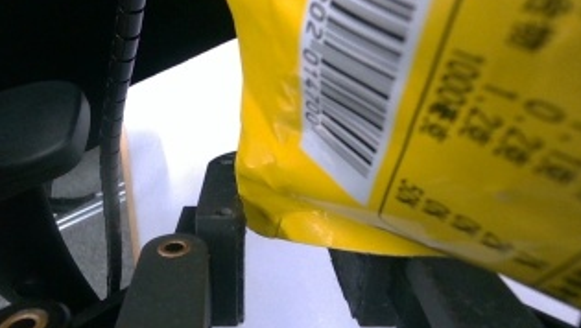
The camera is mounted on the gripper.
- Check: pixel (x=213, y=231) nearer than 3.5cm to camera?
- No
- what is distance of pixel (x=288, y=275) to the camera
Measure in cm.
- ~20.2cm
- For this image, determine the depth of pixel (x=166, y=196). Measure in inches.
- ~10.0in
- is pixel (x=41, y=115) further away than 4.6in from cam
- Yes
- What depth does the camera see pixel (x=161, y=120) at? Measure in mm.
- ~306mm
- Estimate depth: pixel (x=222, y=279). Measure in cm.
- ~8.1cm
